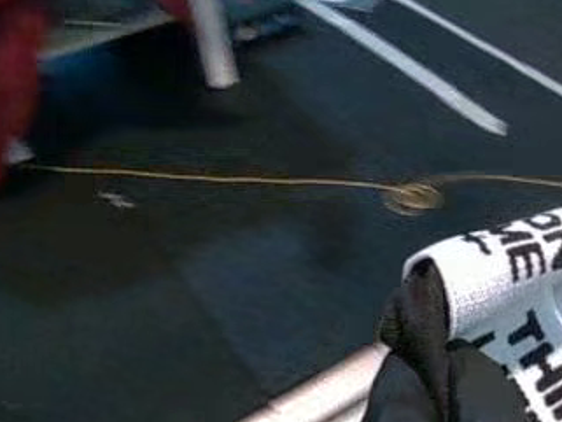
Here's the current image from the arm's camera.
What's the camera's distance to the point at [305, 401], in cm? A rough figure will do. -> 95cm
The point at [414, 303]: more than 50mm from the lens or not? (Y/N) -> Y
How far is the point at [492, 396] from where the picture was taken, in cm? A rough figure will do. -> 8cm
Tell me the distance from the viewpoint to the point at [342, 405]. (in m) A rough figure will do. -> 0.94m
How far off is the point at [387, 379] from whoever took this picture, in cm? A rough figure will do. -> 8cm
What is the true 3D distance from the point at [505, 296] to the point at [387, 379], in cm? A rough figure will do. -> 4cm
